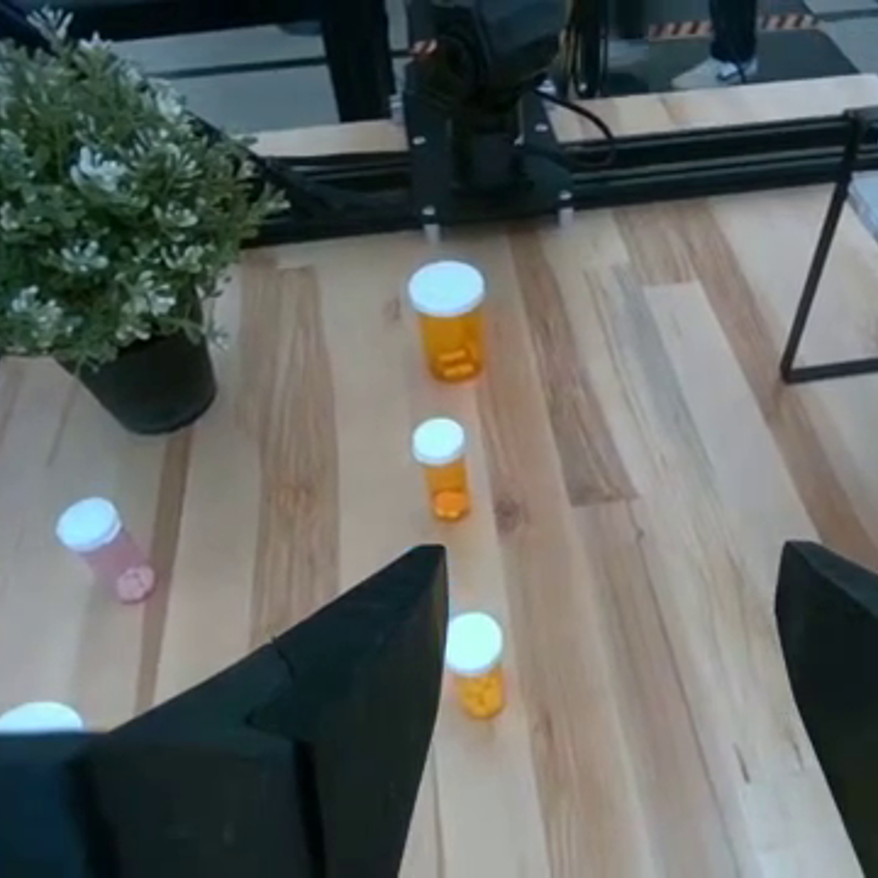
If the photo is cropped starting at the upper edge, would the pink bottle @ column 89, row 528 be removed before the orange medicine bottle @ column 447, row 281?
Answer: no
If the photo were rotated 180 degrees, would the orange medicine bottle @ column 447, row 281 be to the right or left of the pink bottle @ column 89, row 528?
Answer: left
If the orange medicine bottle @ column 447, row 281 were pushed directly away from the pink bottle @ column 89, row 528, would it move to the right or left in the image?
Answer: right
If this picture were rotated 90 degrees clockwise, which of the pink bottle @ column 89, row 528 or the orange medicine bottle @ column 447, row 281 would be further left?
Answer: the pink bottle
